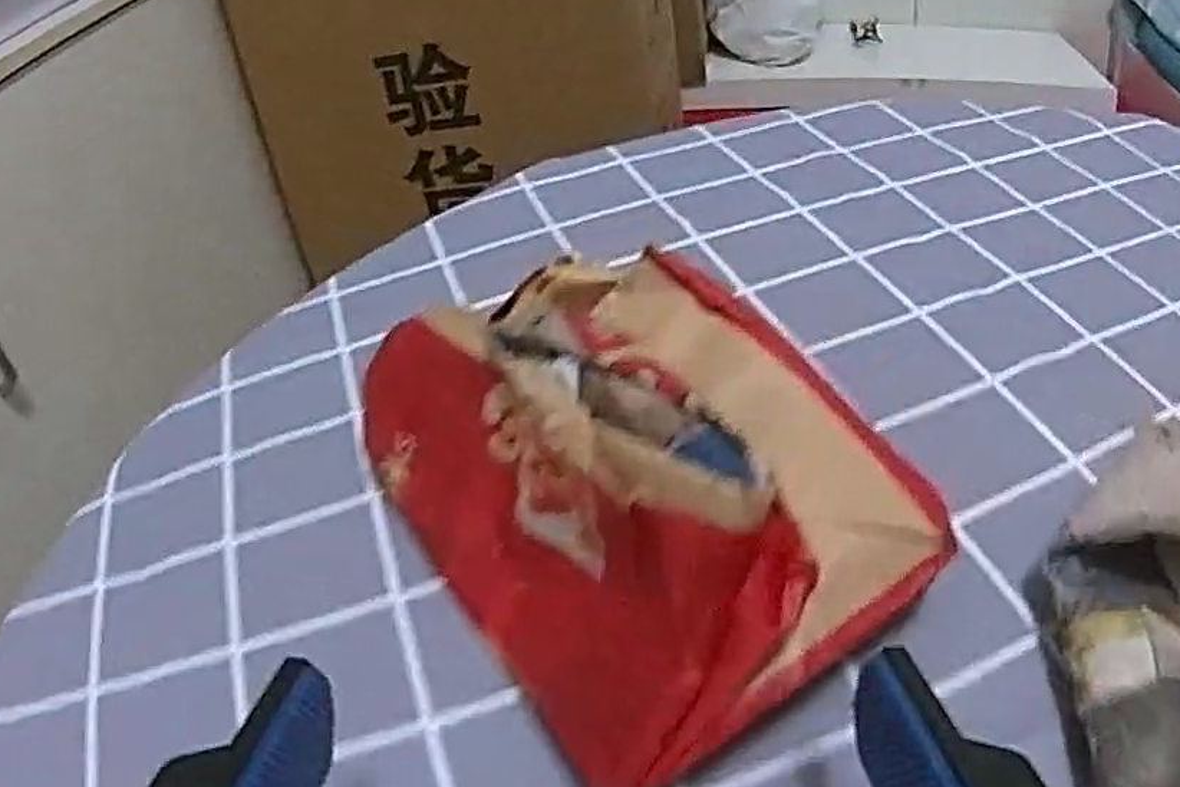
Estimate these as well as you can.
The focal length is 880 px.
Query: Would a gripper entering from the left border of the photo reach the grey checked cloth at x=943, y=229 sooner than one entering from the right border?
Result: No
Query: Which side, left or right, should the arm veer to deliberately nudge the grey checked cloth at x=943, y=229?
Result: Right
